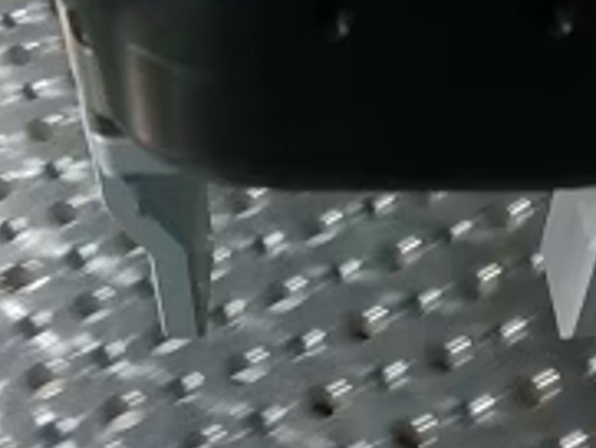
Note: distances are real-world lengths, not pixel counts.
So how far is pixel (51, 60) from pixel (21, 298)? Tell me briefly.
About 0.074m.
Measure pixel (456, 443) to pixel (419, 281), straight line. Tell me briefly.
Approximately 0.039m.
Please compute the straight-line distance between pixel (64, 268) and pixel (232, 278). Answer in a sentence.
That's roughly 0.041m.
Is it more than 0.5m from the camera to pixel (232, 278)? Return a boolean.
False
